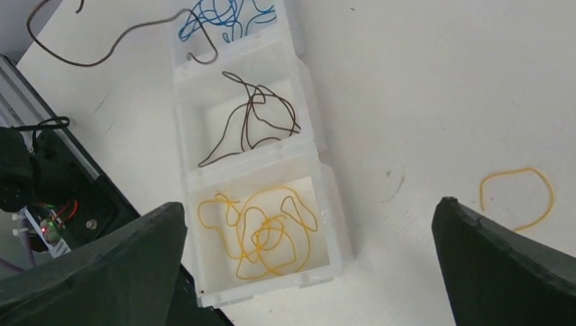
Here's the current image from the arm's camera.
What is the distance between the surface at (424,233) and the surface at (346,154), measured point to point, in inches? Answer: 4.5 in.
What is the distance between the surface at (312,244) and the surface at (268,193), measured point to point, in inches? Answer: 3.0 in.
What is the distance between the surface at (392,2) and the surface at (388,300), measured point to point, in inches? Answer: 12.6 in.
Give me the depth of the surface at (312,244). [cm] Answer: 45.4 cm.
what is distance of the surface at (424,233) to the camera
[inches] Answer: 16.3 in.
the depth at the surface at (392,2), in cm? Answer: 47.1 cm.
